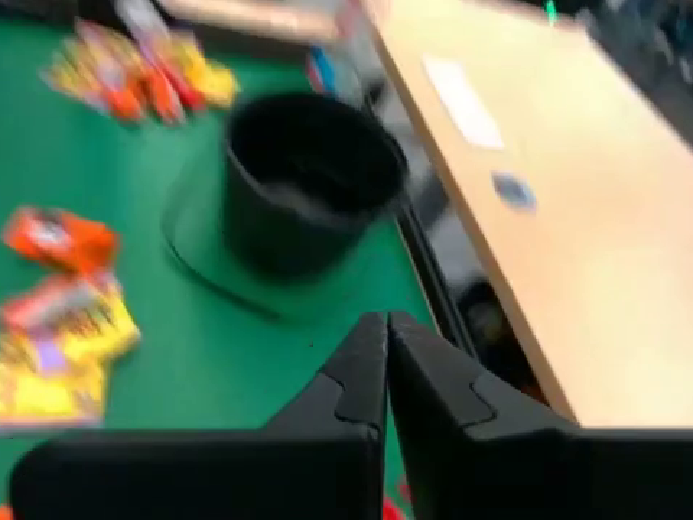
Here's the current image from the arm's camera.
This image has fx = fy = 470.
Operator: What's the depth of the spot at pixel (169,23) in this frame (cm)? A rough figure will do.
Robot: about 65 cm
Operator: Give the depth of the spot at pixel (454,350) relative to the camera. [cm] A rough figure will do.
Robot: about 8 cm
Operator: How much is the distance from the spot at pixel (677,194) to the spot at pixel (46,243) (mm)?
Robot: about 1045 mm
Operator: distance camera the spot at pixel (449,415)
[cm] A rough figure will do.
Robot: about 6 cm
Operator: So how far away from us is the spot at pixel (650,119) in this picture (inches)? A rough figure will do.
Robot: about 43 in
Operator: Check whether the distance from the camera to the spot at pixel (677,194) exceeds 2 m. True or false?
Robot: false
